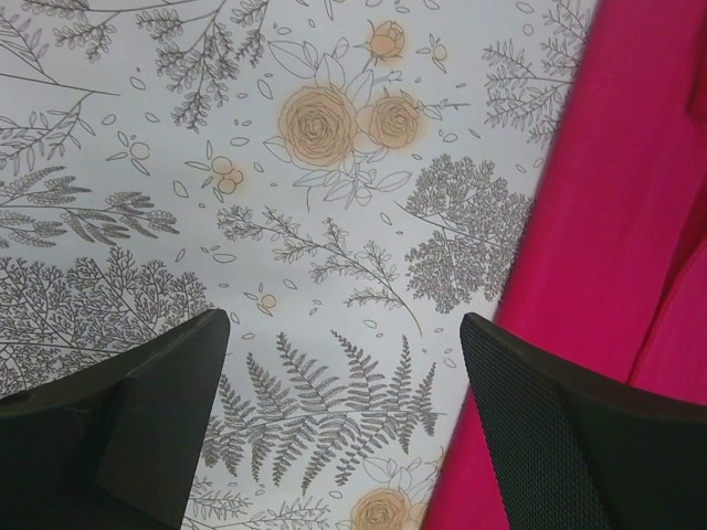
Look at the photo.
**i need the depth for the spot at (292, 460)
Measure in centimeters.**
The camera is 24.8 cm from the spot at (292, 460).

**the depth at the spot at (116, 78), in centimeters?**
Somewhere near 19.0 cm.

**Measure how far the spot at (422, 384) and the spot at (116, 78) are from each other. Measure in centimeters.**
I'd say 22.5 cm.

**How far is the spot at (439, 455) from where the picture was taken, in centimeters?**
About 27.5 cm from the camera.

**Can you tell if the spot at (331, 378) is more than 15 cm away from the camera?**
Yes.

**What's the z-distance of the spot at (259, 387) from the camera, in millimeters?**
235 mm, roughly.

